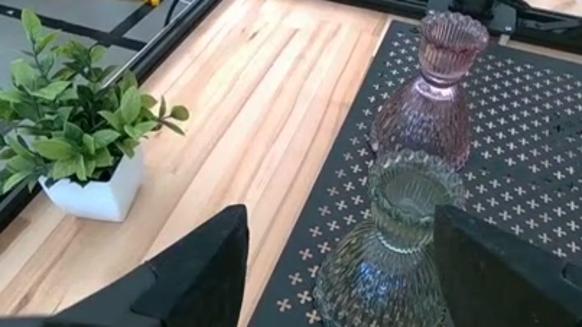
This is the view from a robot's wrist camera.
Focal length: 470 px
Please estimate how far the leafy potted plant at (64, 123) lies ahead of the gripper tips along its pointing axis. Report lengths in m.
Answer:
I'd say 0.236 metres.
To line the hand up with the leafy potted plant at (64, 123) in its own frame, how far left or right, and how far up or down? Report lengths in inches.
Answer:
Move the gripper 7.4 inches left and 1.8 inches down.
